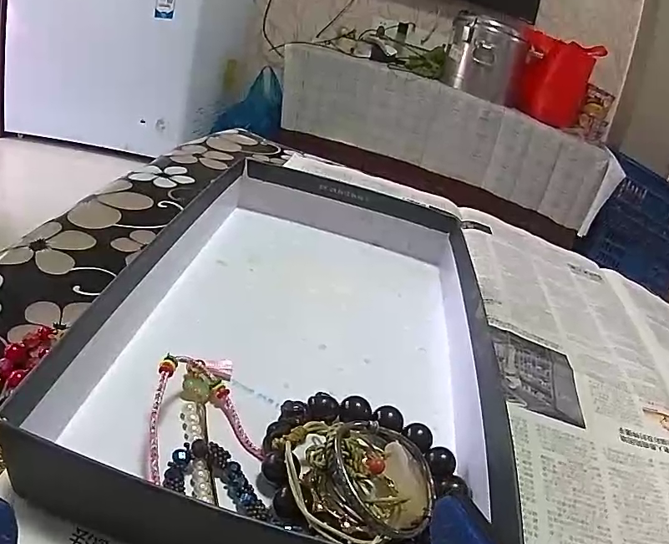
closer one? the flowered tablecloth at 76,228 / the white freezer at 125,36
Use a full sentence.
The flowered tablecloth at 76,228 and the white freezer at 125,36 differ in depth, and the closer of them is the flowered tablecloth.
Not the pixel distance, the real one: how far is the white freezer at 125,36 from the flowered tablecloth at 76,228? Use a full sentence.
The white freezer at 125,36 and the flowered tablecloth at 76,228 sit about 1534mm from each other.
Depth of pixel 481,349 from the viewer? Use a full sentence.
The camera is separated from pixel 481,349 by 251mm.
Can you tell me whether pixel 493,7 or the long dark box at 472,330 is closer to the camera? Use a full sentence.
Checking pixel 493,7 against the long dark box at 472,330, the one with less depth is the long dark box at 472,330.
Quick one: depth of pixel 291,17? Use a full sentence.
By my estimate, pixel 291,17 is 2006mm from the camera.
Compare the depth of pixel 560,54 and pixel 246,211; which is closer to the camera? Use a full sentence.
Comparing pixel 560,54 with pixel 246,211, the nearer to the camera is pixel 246,211.
